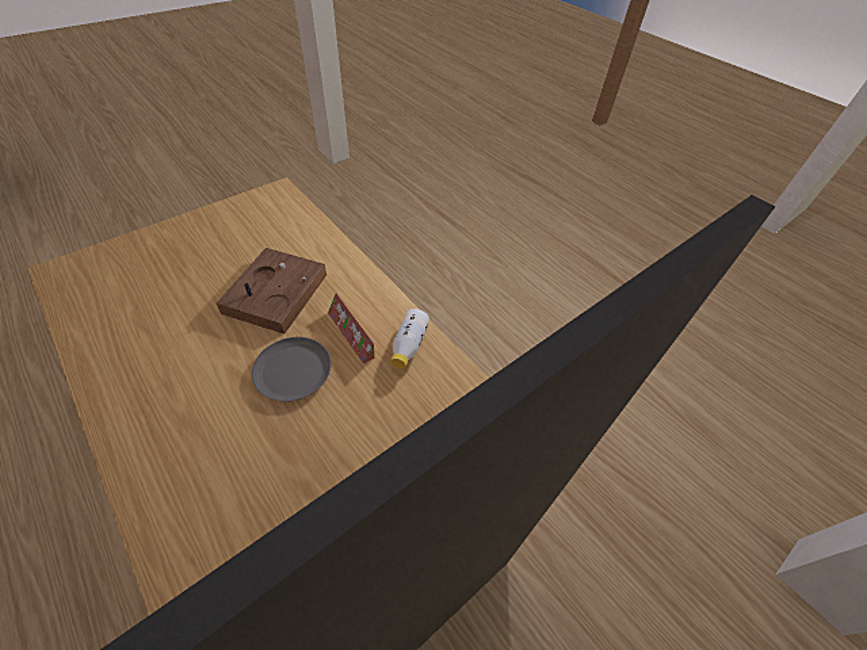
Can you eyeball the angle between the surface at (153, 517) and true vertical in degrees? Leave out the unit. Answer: 90
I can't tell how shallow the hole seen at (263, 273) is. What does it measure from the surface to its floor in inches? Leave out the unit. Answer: 0.4
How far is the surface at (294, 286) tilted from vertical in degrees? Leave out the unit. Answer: 89
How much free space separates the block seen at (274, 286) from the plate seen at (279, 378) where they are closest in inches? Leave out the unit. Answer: 0.9
